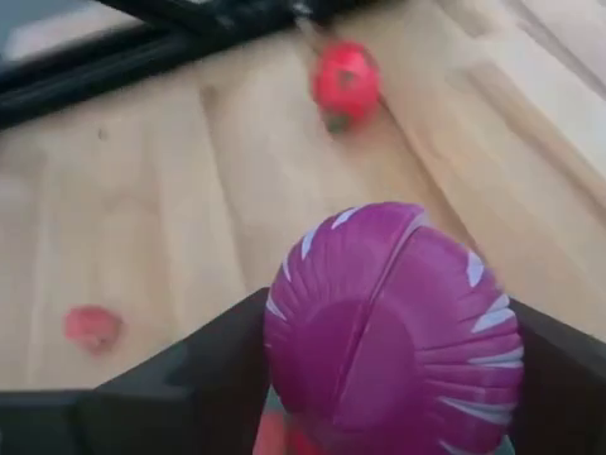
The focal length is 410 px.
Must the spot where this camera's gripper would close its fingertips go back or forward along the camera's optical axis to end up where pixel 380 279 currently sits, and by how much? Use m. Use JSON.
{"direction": "back", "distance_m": 0.031}

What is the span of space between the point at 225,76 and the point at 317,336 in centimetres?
34.3

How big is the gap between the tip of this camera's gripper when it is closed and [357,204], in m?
0.17

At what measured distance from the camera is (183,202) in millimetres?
304

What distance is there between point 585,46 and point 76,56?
45.4cm

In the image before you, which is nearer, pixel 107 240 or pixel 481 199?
pixel 481 199

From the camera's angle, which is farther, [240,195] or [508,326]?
[240,195]

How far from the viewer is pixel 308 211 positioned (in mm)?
275

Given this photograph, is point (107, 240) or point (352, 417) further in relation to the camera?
point (107, 240)

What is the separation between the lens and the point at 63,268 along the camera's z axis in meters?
0.30

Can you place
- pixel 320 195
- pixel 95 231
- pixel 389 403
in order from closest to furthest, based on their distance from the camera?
1. pixel 389 403
2. pixel 320 195
3. pixel 95 231

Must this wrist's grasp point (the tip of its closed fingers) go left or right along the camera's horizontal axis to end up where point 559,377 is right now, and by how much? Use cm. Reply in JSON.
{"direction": "right", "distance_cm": 2.3}

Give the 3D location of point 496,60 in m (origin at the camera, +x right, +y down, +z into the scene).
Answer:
(0.155, -0.134, 0.313)

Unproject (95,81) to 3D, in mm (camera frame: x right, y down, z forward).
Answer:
(-190, -134, 393)

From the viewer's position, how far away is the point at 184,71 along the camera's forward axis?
39.4 cm

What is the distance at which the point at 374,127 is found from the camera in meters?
0.30

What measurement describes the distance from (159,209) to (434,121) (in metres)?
0.21

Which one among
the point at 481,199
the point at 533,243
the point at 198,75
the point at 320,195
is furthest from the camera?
the point at 198,75

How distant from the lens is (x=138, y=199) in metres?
0.32

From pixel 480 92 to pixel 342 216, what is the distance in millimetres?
263

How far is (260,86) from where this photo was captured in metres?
0.36

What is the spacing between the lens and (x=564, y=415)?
6.4 cm

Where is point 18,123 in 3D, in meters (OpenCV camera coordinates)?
(-0.262, -0.097, 0.402)

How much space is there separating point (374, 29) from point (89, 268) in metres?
0.30

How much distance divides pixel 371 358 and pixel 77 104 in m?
0.42

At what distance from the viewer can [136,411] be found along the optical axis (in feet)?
0.15

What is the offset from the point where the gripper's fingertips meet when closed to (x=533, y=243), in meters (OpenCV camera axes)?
(0.113, -0.010, 0.118)
